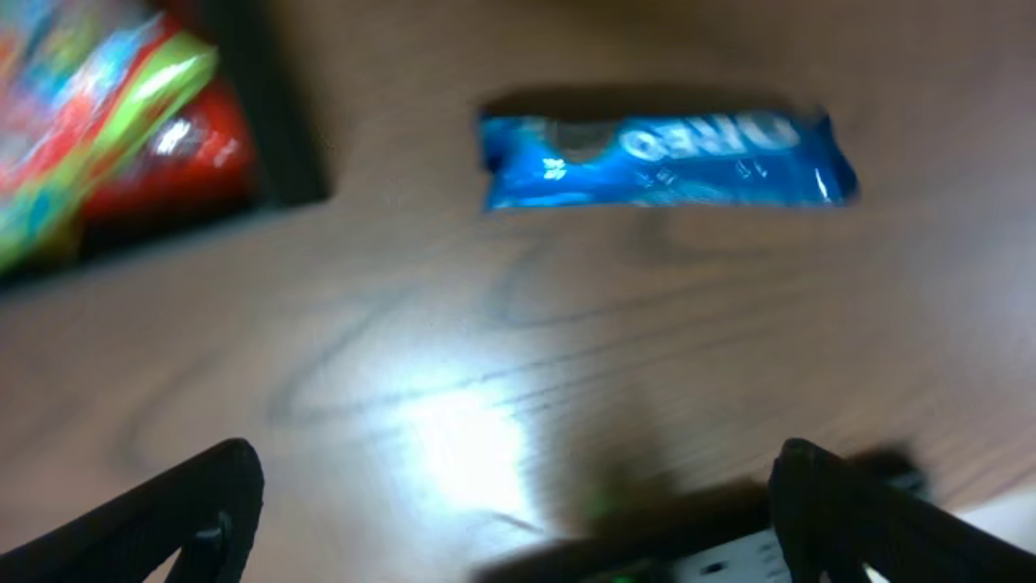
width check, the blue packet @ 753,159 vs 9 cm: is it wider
no
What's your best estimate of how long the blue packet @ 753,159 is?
I'd put the blue packet @ 753,159 at 6.9 in.
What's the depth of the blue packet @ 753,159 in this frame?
Around 9.8 in.
